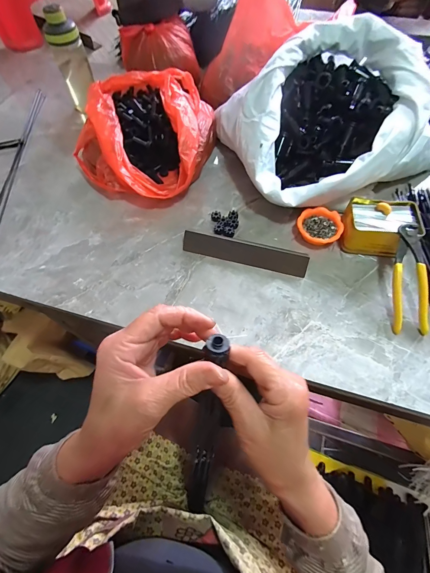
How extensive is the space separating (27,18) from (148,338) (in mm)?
1255

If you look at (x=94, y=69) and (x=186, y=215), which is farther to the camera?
(x=94, y=69)

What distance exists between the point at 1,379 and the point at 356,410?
1427mm

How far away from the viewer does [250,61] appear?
0.661 metres

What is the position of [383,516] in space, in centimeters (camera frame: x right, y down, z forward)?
(52.4, 71.6, 88.4)

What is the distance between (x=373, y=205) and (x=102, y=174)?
0.504 meters

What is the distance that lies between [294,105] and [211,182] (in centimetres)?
21.4

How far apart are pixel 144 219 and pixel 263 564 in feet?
1.885

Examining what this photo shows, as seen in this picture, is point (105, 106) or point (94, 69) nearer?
point (105, 106)

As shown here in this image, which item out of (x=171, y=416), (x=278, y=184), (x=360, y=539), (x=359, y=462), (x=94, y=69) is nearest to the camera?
(x=360, y=539)

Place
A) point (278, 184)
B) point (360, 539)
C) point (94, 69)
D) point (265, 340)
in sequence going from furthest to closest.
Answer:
point (94, 69) → point (278, 184) → point (265, 340) → point (360, 539)

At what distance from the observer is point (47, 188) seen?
0.598 metres

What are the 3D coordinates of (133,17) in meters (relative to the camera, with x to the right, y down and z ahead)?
(-0.194, -0.641, 0.678)

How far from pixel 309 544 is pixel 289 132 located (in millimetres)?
615

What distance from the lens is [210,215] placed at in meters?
0.550

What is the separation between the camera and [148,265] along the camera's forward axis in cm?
50.0

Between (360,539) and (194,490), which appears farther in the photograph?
(194,490)

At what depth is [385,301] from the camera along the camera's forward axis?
459 millimetres

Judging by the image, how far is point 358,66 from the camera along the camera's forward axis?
57.7cm

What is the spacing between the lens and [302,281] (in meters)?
0.477

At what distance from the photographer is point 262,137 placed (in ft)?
1.625

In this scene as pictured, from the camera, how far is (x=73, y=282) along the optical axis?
1.601 feet

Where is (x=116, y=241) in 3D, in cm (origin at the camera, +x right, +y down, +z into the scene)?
(-18.2, -8.4, 52.7)
